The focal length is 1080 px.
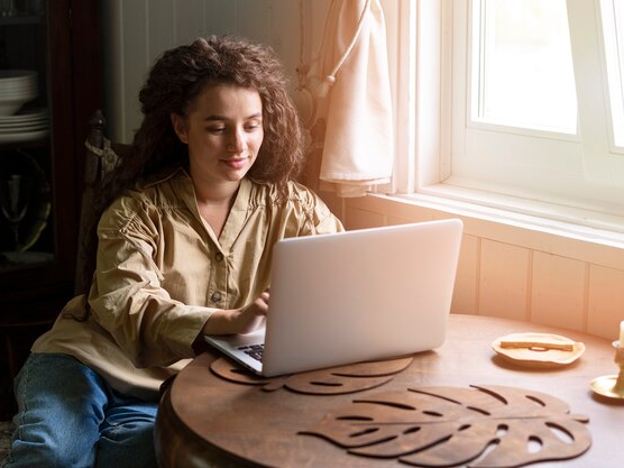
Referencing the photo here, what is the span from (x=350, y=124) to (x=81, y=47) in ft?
2.94

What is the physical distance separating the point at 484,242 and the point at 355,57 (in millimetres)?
475

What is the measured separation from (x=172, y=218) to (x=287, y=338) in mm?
560

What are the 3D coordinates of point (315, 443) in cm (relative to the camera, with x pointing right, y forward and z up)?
(1, 143, -28)

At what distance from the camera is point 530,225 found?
83.5 inches

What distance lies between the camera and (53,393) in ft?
6.46

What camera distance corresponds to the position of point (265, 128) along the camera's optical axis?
2218 millimetres

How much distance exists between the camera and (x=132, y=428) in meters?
1.92

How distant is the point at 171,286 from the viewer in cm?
209

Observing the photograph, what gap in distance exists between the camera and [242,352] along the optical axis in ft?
5.74

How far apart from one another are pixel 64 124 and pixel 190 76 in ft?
2.61

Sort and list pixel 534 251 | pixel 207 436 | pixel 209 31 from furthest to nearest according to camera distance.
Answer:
1. pixel 209 31
2. pixel 534 251
3. pixel 207 436

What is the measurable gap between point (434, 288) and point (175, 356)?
19.3 inches

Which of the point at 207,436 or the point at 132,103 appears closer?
the point at 207,436

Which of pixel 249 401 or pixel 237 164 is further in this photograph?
pixel 237 164

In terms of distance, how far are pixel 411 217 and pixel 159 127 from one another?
22.3 inches

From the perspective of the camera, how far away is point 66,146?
281cm

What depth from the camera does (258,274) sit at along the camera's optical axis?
2.19 m

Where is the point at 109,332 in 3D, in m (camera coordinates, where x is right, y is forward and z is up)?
(-0.40, 2.11, -0.19)

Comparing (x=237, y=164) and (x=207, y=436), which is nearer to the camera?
(x=207, y=436)

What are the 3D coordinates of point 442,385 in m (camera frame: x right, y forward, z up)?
(0.20, 1.65, -0.23)

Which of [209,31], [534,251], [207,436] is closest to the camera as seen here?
[207,436]

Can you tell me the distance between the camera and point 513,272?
7.00ft
